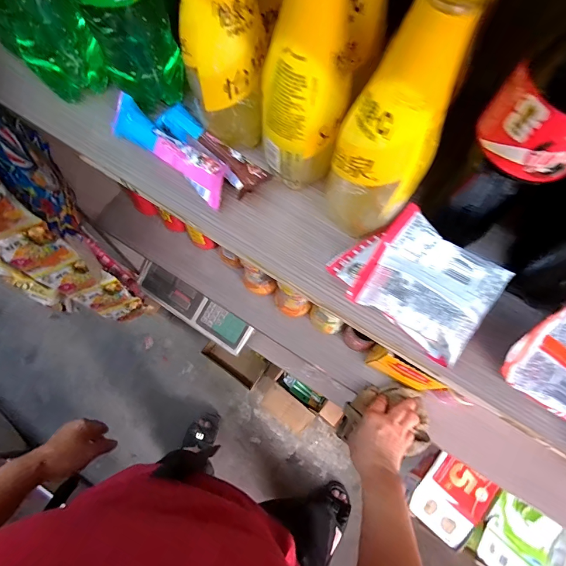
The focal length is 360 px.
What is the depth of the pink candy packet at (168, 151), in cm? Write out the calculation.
Edge pixels: (116, 109), (222, 189)
True size ≈ 12.3 cm
Apparent size = √((222 - 116)² + (189 - 109)²) = 133 px
Depth = focal length · true size / apparent size = 360 · 12.3 / 133 = 33.3 cm
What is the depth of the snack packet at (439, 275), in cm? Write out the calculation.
Edge pixels: (373, 250), (480, 325)
True size ≈ 10.4 cm
Apparent size = √((480 - 373)² + (325 - 250)²) = 131 px
Depth = focal length · true size / apparent size = 360 · 10.4 / 131 = 28.6 cm
